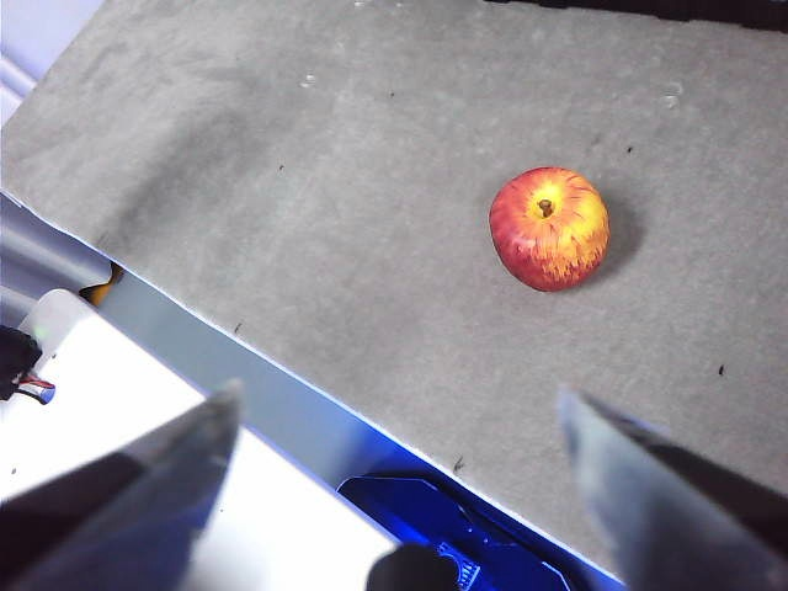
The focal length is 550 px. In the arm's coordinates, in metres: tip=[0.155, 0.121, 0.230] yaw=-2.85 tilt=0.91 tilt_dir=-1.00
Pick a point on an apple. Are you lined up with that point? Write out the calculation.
Apple: at (548, 214)
Spot straight below the gripper: (529, 514)
Error right in the picture: about 0.036 m
Error up in the picture: about 0.157 m
Picture right, in the arm's axes = (cos(yaw), sin(yaw)) = (cos(-2.85), sin(-2.85)) = (-0.958, -0.287)
Picture up, in the arm's axes = (-sin(yaw), cos(yaw)) = (0.287, -0.958)
Move = error right * picture right + error up * picture up = 0.036 * (-0.958, -0.287) + 0.157 * (0.287, -0.958) = (0.011, -0.161) m
Goal = tip + move = (0.155, 0.121) + (0.011, -0.161) = (0.166, -0.040) m
Distance to move = sqrt(0.011^2 + (-0.161)^2) = 0.161 m
Lined up (within 0.02 m)? 0.161 >= 0.02, so no
